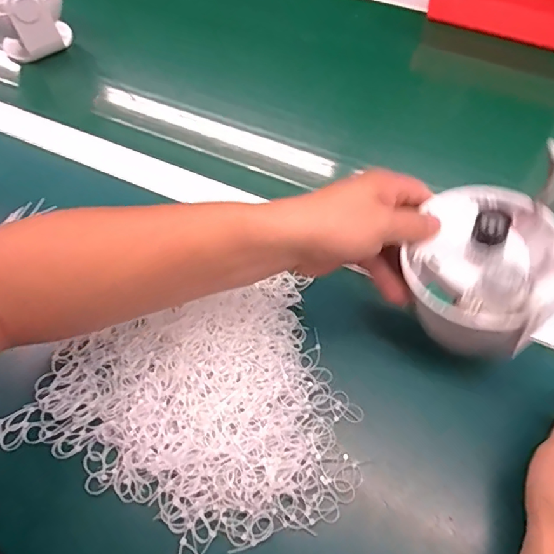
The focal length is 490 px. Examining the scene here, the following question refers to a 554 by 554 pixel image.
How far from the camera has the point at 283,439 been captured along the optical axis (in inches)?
14.81

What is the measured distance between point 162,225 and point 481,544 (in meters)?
0.310

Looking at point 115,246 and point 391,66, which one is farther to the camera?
point 391,66

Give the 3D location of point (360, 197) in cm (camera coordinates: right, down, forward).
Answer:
(5.7, -5.4, 32.8)

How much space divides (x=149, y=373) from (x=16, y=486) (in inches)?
5.12

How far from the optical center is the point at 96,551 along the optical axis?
0.364 metres

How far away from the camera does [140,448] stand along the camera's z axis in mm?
380

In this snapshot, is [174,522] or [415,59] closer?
[174,522]

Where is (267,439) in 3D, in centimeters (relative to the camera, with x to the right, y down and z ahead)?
(-0.6, 12.4, 37.4)

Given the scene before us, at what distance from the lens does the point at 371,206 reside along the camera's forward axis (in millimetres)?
326

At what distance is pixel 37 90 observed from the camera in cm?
71.7

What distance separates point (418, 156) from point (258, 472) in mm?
559

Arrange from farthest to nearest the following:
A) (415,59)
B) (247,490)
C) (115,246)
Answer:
1. (415,59)
2. (247,490)
3. (115,246)

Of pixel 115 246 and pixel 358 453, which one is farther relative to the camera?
pixel 358 453

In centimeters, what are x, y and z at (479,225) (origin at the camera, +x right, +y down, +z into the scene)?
(13.7, -3.5, 32.0)

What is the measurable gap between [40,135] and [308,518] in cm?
55.5

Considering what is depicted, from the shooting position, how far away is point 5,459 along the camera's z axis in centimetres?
40.3

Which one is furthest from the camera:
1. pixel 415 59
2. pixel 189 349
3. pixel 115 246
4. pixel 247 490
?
pixel 415 59

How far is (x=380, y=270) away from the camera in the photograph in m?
0.379

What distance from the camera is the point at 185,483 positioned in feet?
1.204

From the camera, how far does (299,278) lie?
1.509 feet

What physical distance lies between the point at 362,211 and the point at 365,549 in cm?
24.3

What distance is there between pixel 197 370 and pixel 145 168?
33.5 centimetres
